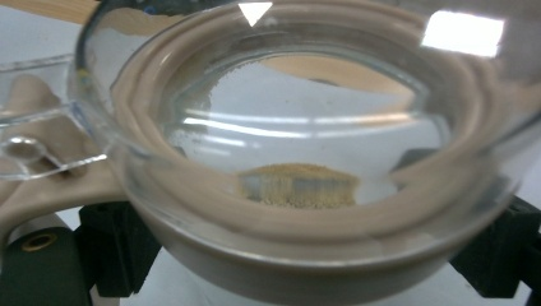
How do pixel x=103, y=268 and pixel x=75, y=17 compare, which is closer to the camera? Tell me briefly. Pixel x=103, y=268, I think.
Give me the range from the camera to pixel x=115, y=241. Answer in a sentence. I'd say 6.4 cm.
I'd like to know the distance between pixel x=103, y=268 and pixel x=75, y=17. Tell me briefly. 39.1 cm
